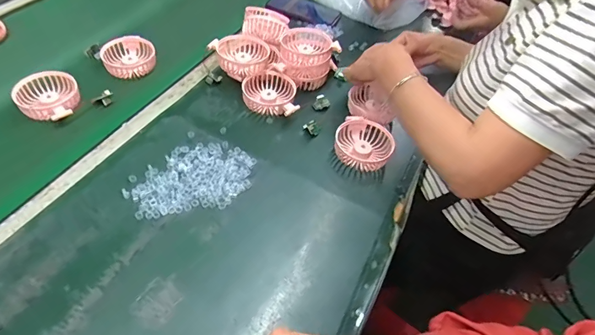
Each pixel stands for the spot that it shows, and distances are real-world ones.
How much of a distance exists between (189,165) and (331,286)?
260mm

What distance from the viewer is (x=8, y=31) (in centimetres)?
74.0

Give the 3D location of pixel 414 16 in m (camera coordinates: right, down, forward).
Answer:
(0.273, -0.352, 0.923)

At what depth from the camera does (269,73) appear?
68.7cm

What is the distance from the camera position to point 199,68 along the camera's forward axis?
69.7cm

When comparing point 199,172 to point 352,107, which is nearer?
point 199,172

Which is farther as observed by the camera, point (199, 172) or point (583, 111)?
point (199, 172)

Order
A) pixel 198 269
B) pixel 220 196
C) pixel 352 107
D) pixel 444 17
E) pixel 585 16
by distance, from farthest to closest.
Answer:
pixel 444 17
pixel 352 107
pixel 220 196
pixel 198 269
pixel 585 16

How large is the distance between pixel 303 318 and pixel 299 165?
226 mm

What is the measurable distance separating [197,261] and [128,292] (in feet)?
0.268

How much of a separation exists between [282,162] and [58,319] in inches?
13.09

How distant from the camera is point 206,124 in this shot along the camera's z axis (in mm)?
631

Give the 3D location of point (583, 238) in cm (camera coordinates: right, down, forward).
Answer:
(100.7, 25.2, 139.6)

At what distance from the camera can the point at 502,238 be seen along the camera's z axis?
2.083ft

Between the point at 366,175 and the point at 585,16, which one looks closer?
the point at 585,16

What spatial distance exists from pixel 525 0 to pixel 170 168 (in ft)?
1.768

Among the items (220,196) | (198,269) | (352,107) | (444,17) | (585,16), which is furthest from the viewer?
(444,17)

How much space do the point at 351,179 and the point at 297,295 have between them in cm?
19.5

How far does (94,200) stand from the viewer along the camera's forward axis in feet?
1.687

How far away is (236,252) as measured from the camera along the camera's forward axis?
0.490m

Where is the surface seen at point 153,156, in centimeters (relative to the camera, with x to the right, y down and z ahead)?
(-20.8, -1.6, 57.2)

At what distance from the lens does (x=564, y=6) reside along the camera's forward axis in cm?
44.2

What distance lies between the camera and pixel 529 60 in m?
0.434
